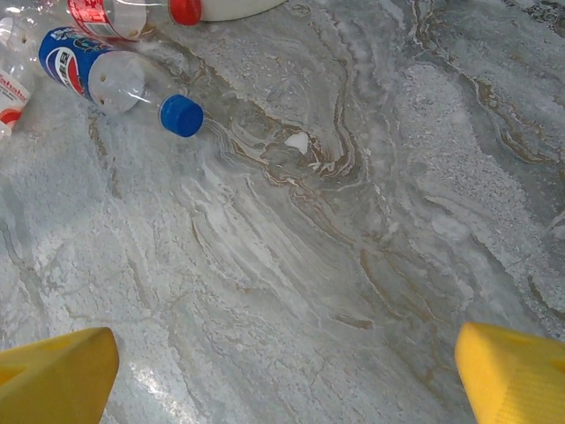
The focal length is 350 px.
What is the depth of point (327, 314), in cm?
23.1
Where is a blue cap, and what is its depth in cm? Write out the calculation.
Position in the image: (181, 114)
Edge pixels: (171, 130), (191, 100)
Apparent size = √((191 − 171)² + (130 − 100)²) = 36 px
True size ≈ 2.9 cm
Distance = focal length × true size ÷ apparent size = 350 × 2.9 ÷ 36 = 28.2 cm
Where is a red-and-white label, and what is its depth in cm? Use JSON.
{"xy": [14, 96], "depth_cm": 35.1}
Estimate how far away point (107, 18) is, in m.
0.342
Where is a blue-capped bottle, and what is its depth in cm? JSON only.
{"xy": [122, 81], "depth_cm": 27.0}
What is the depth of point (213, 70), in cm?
34.0
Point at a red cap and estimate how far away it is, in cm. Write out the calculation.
Position in the image: (185, 13)
Edge pixels: (170, 12), (200, 12)
Apparent size = 200 − 170 = 30 px
True size ≈ 2.8 cm
Distance = focal length × true size ÷ apparent size = 350 × 2.8 ÷ 30 = 32.7 cm
